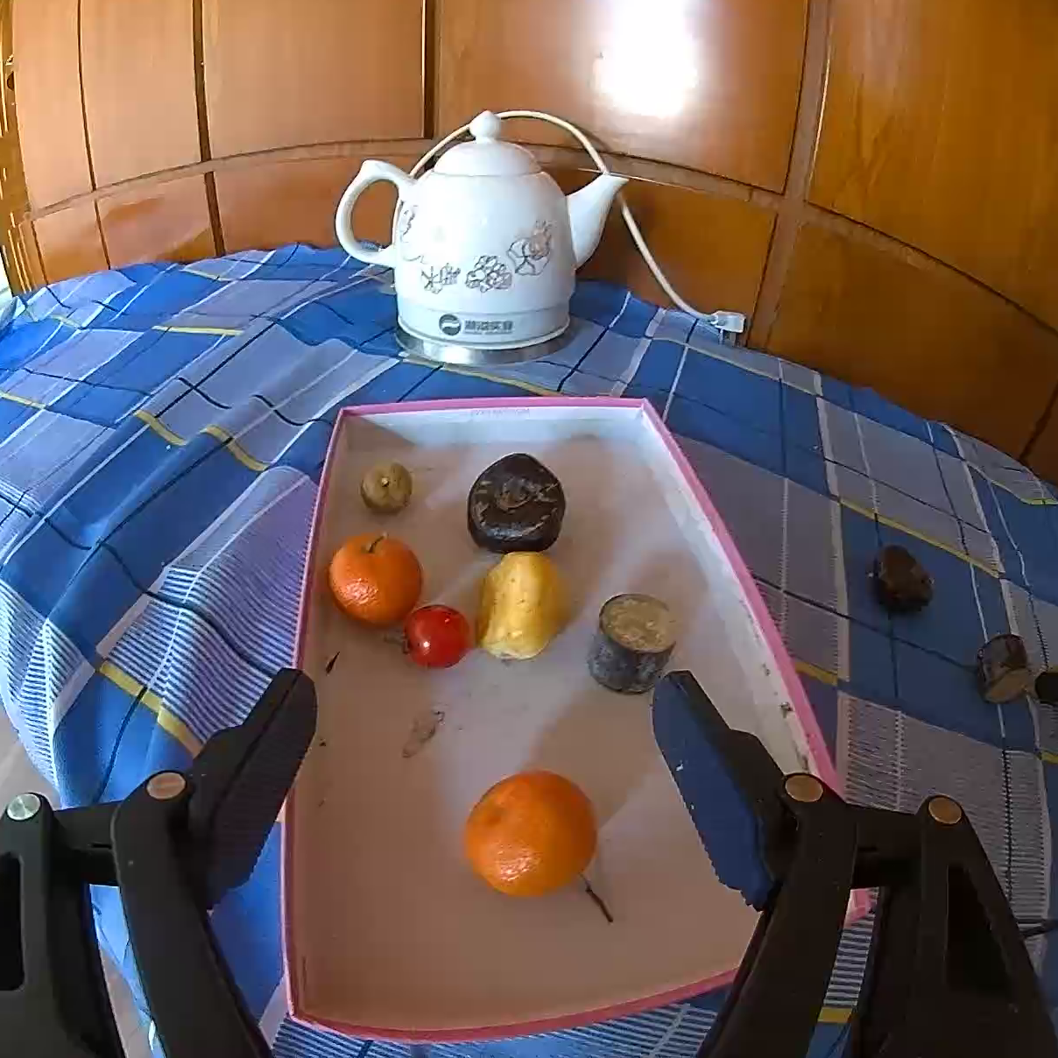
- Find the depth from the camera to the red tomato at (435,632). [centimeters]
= 20.3
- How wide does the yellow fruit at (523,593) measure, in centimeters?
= 3.5
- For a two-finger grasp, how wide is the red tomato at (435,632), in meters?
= 0.026
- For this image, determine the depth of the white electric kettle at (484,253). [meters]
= 0.347
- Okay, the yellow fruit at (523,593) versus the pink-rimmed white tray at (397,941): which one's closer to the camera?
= pink-rimmed white tray
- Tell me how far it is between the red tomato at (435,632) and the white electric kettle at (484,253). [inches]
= 10.9
